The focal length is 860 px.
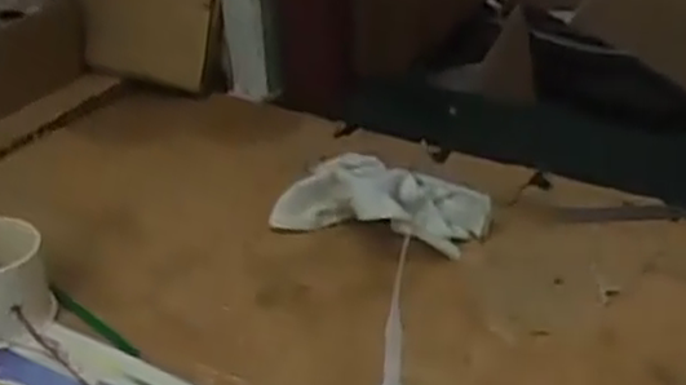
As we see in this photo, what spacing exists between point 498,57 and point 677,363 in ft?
2.315

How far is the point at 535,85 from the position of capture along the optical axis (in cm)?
115.7

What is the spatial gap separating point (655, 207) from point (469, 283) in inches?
6.28

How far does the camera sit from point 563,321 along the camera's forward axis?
0.484 meters

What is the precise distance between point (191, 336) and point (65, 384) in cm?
7.1

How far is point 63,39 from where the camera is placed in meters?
0.727

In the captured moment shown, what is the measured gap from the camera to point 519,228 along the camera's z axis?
1.857ft

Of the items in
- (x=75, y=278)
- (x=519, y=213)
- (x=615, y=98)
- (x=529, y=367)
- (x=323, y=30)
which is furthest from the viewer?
(x=615, y=98)

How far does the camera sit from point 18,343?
457 mm

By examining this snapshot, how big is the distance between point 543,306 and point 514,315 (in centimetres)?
1.9

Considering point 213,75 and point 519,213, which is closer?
point 519,213

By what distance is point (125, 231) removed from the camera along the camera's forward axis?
0.569 metres

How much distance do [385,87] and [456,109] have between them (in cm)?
6.9

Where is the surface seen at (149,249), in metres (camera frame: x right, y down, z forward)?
(-0.123, 0.037, 0.547)

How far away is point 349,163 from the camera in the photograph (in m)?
0.590

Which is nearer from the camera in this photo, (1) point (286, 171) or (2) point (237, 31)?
(1) point (286, 171)

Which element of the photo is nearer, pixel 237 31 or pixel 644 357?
pixel 644 357

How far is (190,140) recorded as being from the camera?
0.664 m

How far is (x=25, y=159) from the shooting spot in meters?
0.633

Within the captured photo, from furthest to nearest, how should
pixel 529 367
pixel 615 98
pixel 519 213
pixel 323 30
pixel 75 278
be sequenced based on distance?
pixel 615 98 > pixel 323 30 > pixel 519 213 > pixel 75 278 > pixel 529 367

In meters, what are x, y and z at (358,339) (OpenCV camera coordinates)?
(0.008, 0.080, 0.467)

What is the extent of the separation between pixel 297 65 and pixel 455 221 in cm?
27.4

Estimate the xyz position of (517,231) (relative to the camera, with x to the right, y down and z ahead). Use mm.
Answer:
(115, 26, 562)
